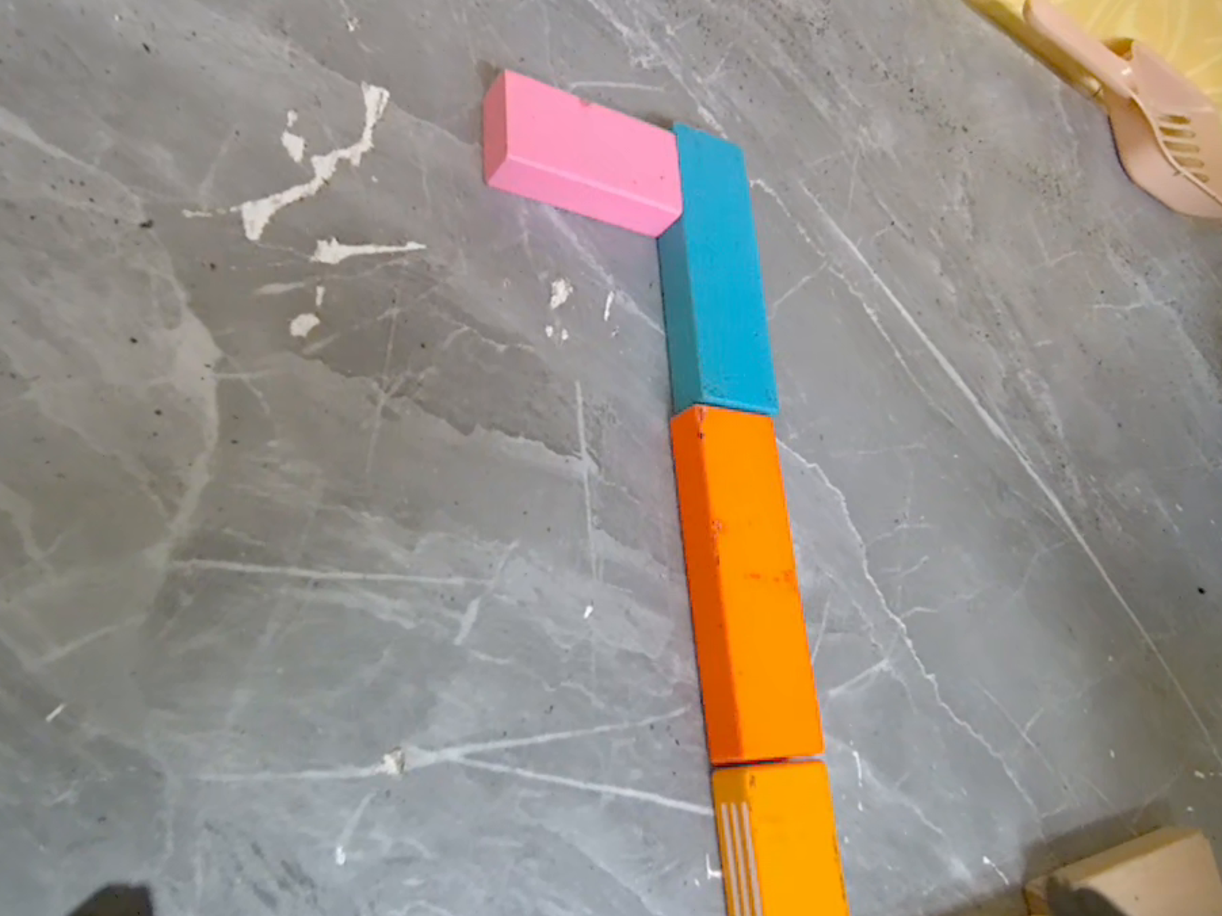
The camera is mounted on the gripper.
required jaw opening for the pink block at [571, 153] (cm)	3.1
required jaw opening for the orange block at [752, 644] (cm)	3.0
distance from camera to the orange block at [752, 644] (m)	0.238
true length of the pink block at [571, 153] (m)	0.063
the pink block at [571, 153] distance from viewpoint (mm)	258
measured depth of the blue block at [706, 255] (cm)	27.6
